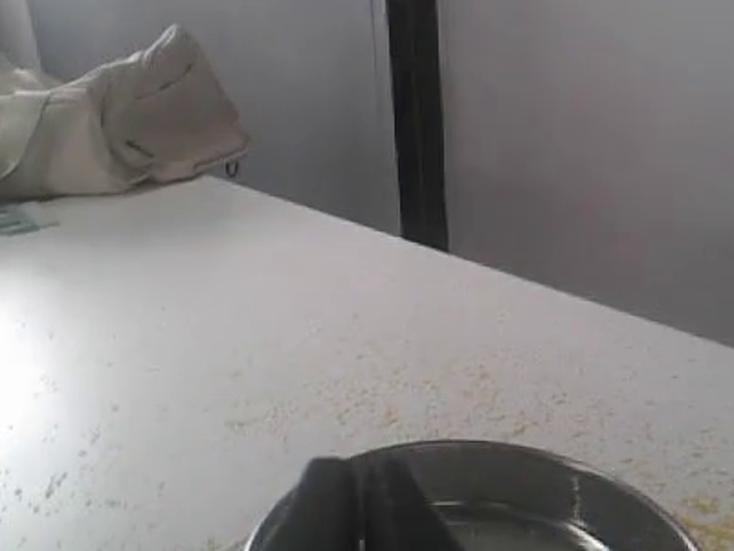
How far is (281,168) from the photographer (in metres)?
1.604

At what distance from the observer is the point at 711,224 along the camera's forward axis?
3.482 ft

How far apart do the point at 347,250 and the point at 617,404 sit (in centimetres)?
35.1

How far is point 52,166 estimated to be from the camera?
1.053 m

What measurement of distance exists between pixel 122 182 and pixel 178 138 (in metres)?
0.098

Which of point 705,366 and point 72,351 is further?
point 72,351

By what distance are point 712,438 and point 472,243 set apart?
81.1 cm

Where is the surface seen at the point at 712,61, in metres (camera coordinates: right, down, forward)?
(0.374, -0.232, 0.996)

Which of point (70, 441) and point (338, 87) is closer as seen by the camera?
point (70, 441)

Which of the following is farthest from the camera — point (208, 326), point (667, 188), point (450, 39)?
point (450, 39)

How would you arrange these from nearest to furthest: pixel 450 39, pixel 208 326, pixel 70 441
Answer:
pixel 70 441, pixel 208 326, pixel 450 39

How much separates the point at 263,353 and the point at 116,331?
0.135 m

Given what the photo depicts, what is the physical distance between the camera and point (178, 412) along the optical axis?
2.068 ft

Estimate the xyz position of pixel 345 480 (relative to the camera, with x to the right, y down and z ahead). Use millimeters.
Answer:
(-2, 24, 104)

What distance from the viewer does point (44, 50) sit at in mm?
2163

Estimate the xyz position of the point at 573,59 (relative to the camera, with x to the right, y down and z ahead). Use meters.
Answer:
(0.254, -0.265, 1.125)

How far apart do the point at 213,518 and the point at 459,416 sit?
0.179 meters

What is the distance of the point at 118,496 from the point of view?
0.551 m

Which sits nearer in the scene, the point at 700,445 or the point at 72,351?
the point at 700,445

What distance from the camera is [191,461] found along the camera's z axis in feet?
1.905

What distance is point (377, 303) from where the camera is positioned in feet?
2.520

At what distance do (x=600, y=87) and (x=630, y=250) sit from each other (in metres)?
0.209

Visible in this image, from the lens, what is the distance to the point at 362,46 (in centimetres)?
134.1
